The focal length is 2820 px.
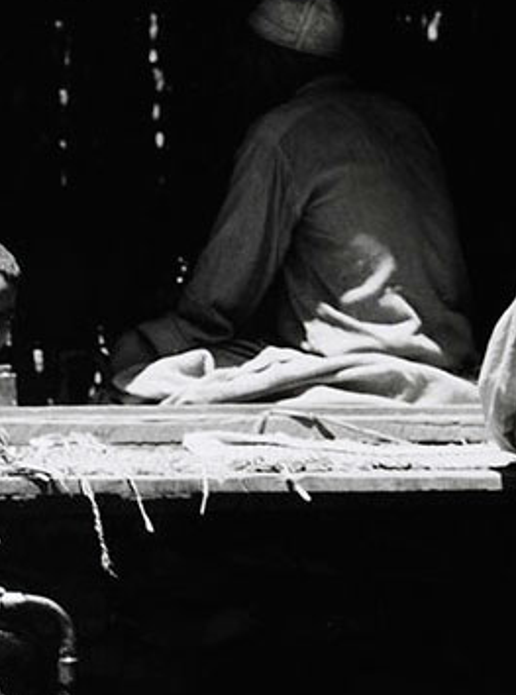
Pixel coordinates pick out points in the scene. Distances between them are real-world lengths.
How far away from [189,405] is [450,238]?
112 cm

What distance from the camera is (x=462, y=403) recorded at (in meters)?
8.11

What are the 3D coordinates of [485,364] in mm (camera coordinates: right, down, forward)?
(573, 42, 7113)

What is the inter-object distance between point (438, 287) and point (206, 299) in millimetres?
707

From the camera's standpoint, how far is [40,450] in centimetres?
728

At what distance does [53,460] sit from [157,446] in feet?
1.71

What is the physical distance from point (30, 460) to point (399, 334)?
1.59 meters

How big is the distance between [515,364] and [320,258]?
61.9 inches

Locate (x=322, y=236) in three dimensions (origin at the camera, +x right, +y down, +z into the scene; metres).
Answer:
(0.19, -0.33, 8.46)

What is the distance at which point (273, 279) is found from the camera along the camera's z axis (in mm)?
8540

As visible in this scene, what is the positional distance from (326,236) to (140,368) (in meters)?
0.70

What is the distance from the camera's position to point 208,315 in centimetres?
844

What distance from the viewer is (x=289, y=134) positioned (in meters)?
8.49

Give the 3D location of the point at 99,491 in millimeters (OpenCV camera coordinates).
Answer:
(-390, 353, 6915)

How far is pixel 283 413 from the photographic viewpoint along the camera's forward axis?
7809 mm

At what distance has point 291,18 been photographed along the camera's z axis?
875 cm

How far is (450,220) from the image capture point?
28.3 feet

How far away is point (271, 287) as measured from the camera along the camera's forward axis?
863 cm
